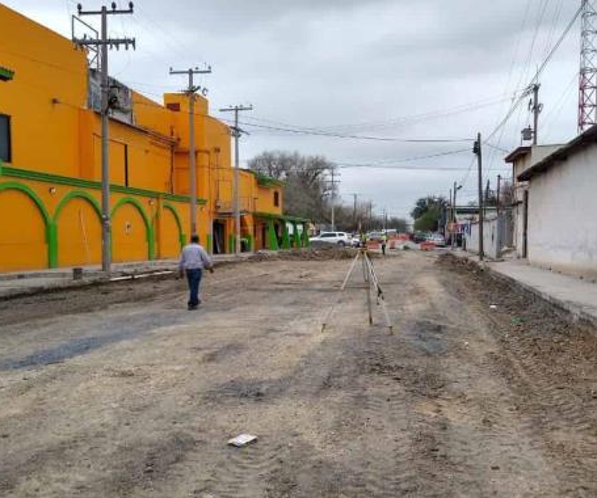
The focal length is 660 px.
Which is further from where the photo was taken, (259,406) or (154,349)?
(154,349)

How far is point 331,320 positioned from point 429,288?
760 cm

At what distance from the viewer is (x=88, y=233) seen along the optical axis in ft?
99.7

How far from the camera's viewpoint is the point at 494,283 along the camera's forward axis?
21172mm

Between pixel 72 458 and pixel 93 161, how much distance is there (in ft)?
103

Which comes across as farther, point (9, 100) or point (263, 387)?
point (9, 100)

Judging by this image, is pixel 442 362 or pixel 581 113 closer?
pixel 442 362

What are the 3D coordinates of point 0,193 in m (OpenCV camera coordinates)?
(-10.56, -1.96, 24.35)

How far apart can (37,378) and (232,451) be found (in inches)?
139

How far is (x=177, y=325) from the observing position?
1164 centimetres

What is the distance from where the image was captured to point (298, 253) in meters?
47.4

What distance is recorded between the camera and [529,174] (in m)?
25.3

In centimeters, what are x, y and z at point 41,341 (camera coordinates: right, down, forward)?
(-386, 140, 1016)

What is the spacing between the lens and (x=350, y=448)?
492 centimetres

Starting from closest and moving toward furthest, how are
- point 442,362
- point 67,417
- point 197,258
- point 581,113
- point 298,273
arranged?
point 67,417 < point 442,362 < point 197,258 < point 298,273 < point 581,113

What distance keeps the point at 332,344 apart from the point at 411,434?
4.14m

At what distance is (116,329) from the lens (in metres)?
11.3

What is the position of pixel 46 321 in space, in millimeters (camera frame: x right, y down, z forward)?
(-4676, 1365, 12585)

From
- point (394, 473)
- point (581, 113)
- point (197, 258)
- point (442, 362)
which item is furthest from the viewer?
point (581, 113)

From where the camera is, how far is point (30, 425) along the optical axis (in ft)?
18.5

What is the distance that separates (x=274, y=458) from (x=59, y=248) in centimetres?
2528

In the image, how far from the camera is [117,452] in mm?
4919

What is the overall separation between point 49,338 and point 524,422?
748 centimetres
